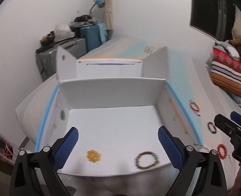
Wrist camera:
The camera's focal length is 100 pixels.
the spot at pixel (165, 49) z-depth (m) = 0.296
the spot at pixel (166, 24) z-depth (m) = 0.875
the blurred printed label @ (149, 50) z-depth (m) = 0.937
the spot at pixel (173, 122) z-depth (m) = 0.263
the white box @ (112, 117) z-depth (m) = 0.325
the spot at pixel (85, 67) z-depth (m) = 0.465
